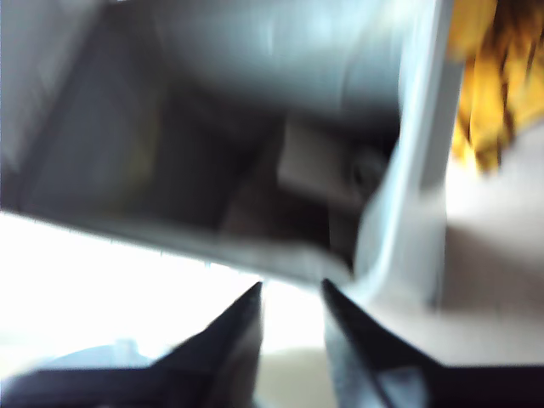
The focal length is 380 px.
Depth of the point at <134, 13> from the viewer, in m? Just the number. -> 0.346
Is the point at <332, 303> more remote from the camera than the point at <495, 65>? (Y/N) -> N
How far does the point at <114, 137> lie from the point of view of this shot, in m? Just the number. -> 0.336
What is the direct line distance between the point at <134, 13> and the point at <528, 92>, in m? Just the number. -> 0.801
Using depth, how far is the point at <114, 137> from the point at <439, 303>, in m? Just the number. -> 0.702
